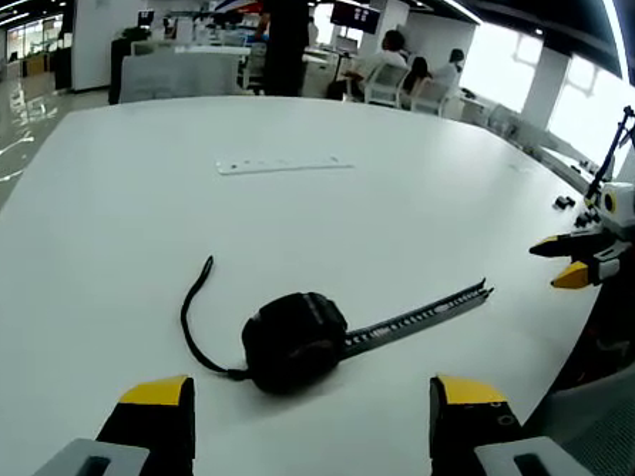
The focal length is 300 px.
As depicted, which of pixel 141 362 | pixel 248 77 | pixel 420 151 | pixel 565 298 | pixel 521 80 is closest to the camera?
pixel 141 362

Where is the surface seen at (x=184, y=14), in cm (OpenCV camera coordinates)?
(-277.0, -455.9, 450.2)

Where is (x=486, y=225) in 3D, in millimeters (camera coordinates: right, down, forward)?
(358, -25, 570)

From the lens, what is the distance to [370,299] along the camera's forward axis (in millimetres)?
355

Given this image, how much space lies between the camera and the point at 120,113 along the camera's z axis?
2.344 feet

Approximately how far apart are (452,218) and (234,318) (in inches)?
17.99

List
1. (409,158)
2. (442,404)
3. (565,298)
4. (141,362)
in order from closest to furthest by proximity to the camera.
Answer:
1. (442,404)
2. (141,362)
3. (565,298)
4. (409,158)

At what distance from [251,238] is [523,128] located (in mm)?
5307

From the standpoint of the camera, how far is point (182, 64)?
0.901 metres

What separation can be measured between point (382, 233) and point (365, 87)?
9.883 ft

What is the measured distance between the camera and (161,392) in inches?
3.28

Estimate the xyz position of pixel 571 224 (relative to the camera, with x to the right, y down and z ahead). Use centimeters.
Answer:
(84.8, -4.2, 74.3)

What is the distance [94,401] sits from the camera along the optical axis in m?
0.186

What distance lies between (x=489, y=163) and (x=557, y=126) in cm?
473.2

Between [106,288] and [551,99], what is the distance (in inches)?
235.46

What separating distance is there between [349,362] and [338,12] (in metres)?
4.213

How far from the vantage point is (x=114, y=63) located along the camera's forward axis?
8.961ft

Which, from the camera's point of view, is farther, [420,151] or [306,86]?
[306,86]

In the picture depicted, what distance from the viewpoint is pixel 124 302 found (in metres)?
0.277

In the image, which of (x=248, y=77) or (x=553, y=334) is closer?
(x=553, y=334)

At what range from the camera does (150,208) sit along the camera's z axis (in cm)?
40.7

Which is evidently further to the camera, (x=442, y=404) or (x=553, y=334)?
(x=553, y=334)

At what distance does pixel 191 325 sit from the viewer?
279 mm
